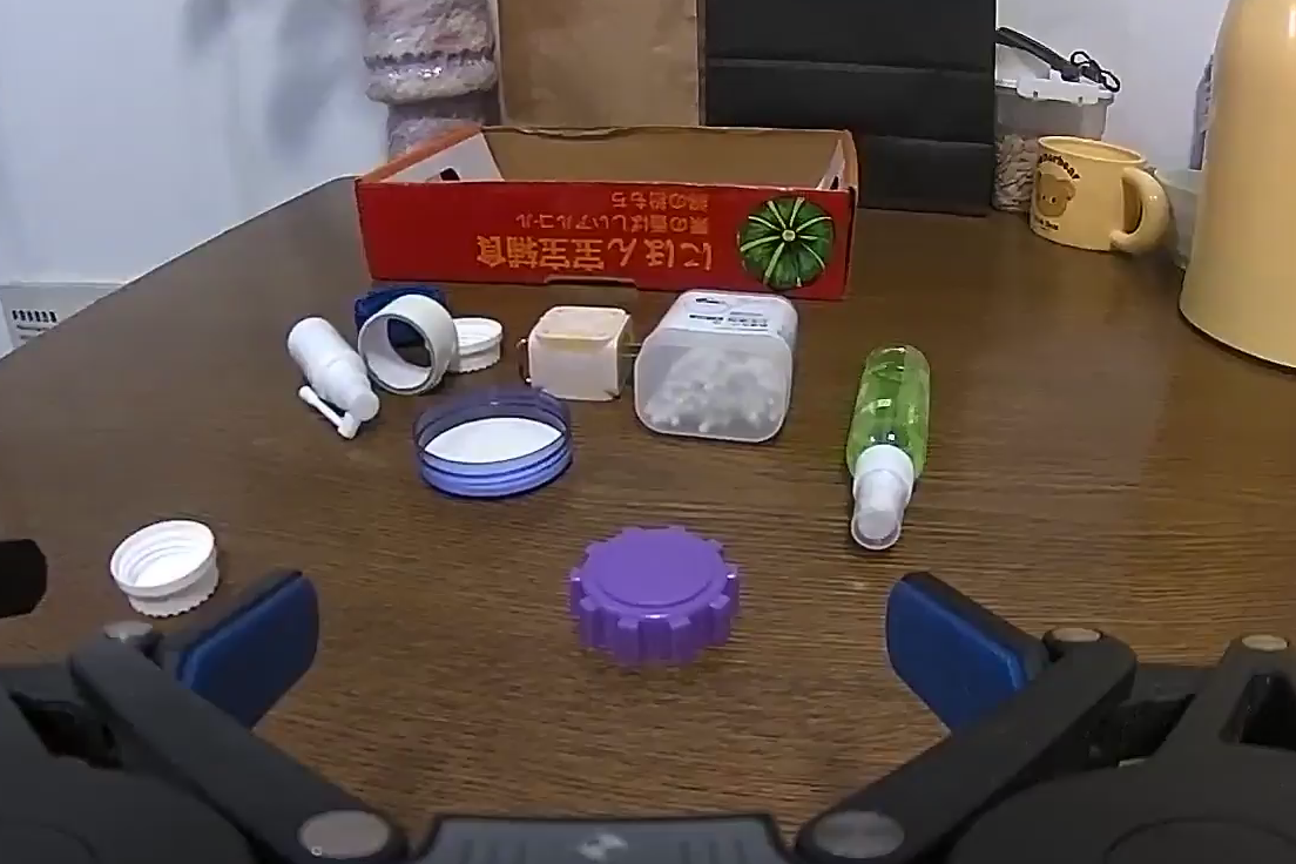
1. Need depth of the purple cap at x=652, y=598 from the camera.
approx. 25.8 cm
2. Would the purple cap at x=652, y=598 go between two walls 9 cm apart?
yes
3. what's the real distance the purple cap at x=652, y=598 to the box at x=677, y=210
approx. 31.5 cm
